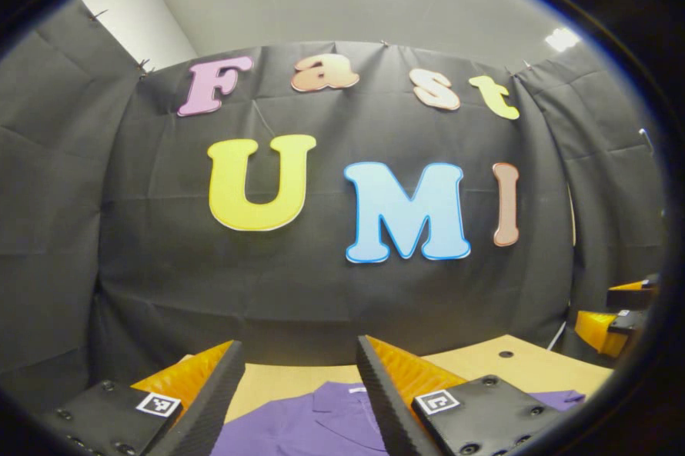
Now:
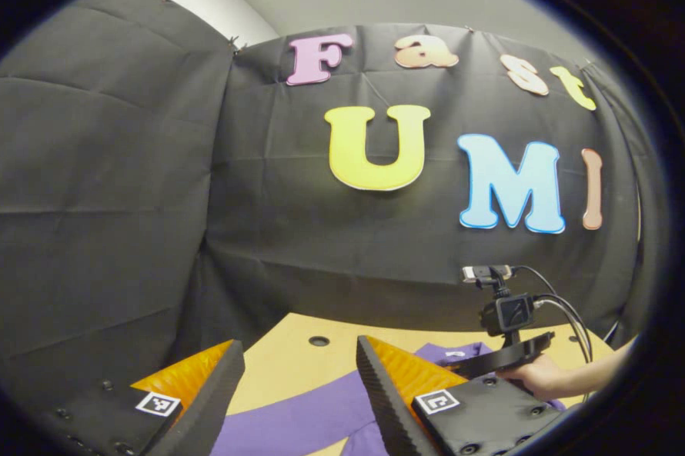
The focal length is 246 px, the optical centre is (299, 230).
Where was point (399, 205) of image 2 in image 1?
[283, 244]
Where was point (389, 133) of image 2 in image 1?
[271, 167]
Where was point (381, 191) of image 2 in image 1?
[260, 232]
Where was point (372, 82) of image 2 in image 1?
[262, 111]
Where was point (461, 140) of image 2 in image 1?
[348, 170]
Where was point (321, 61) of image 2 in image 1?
[215, 89]
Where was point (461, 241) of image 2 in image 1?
[350, 277]
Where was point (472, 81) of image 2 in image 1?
[371, 102]
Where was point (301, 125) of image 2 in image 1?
[186, 161]
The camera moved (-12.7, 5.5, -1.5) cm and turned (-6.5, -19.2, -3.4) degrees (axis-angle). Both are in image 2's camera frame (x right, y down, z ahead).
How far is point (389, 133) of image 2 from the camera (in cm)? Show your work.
In image 1: (271, 167)
Lens distortion: too large to triangulate
Estimated depth: about 73.5 cm
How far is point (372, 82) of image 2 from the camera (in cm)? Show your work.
In image 1: (262, 111)
Lens distortion: too large to triangulate
Estimated depth: about 75.1 cm
